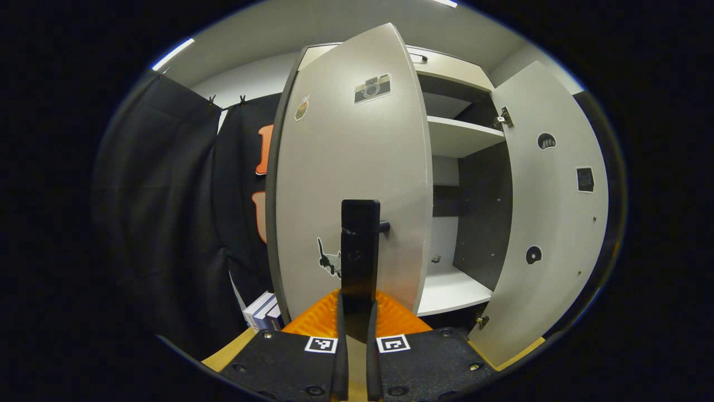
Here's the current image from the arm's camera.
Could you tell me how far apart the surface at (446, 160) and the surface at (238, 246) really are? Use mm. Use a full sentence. The segment joining the surface at (446, 160) and the surface at (238, 246) has a length of 1044 millimeters.
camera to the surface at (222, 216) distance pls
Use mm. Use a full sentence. In this image, the depth of the surface at (222, 216) is roughly 756 millimeters.
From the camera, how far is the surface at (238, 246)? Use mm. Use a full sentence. In camera coordinates, the surface at (238, 246) has a depth of 768 millimeters.
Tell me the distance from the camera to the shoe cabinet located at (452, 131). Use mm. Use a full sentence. Relative to the camera, the shoe cabinet located at (452, 131) sits at a depth of 319 millimeters.
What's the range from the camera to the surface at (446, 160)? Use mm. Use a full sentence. Along the camera's viewing axis, the surface at (446, 160) is 535 millimeters out.
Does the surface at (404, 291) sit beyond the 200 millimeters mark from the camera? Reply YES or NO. NO
